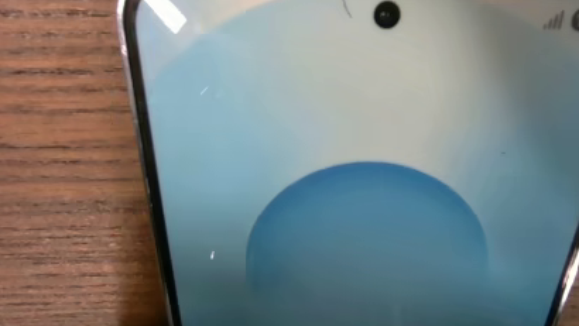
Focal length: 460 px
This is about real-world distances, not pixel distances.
Q: Judging from the image, how far is the spot at pixel (x=538, y=196) from the spot at pixel (x=309, y=305)?
A: Around 1.7 inches
Q: Kindly provide the distance between the spot at pixel (x=253, y=41) and the spot at pixel (x=95, y=157).
A: Around 1.4 inches
Q: how far between the spot at pixel (x=411, y=165) and the spot at pixel (x=17, y=9)
A: Around 2.4 inches
Q: Can you tell how far the spot at pixel (x=538, y=196) is from the camera?
A: Around 2.7 inches
Q: How far is the spot at pixel (x=253, y=41) from where the picture was taken?
A: Around 2.5 inches
Q: Camera distance of the spot at pixel (x=17, y=9)?
A: Around 2.8 inches
Q: Determine whether the spot at pixel (x=309, y=305) is positioned at a distance of less than 5 inches from the camera. Write 1 for yes and 0 for no.
A: 1
Q: If I'm looking through this camera, how far away is the spot at pixel (x=95, y=157)?
A: Around 3.1 inches
